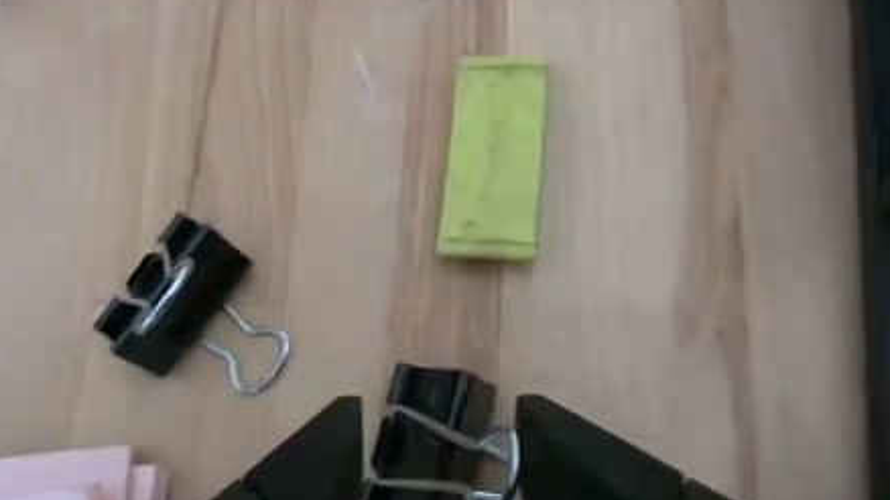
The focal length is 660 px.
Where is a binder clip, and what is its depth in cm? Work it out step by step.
Pixel: (181, 283)
Edges: (136, 271), (277, 377)
Size in the image = √((277 − 136)² + (377 − 271)²) = 176 px
True size ≈ 3.8 cm
Distance = focal length × true size / size in the image = 660 × 3.8 / 176 = 14.2 cm
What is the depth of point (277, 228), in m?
0.147
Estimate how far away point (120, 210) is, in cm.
15.5
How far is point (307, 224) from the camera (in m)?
0.145
